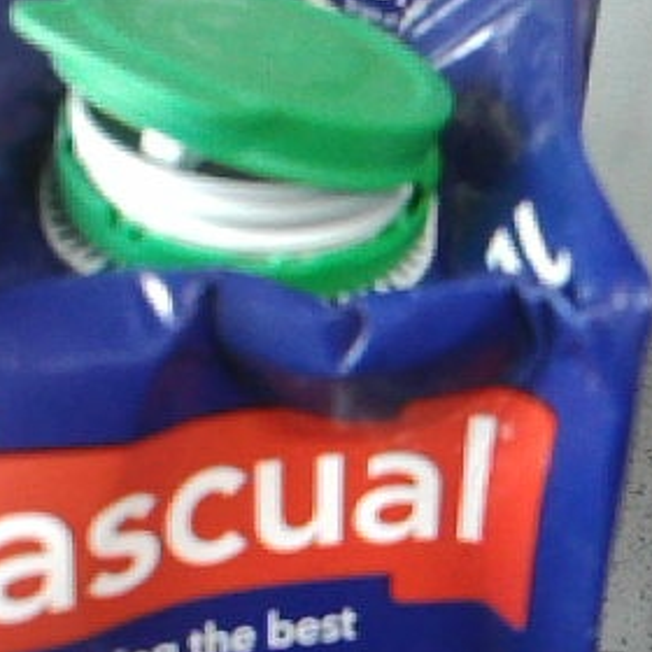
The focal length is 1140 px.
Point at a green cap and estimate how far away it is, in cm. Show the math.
Pixel: (278, 84)
Edge pixels: (20, 0), (437, 140)
Apparent span = √((437 - 20)² + (140 - 0)²) = 440 px
Physical span ≈ 3.0 cm
Depth = focal length × physical span / apparent span = 1140 × 3.0 / 440 = 7.8 cm
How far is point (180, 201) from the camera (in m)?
0.076
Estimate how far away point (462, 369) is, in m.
0.074
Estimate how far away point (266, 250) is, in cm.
7.7
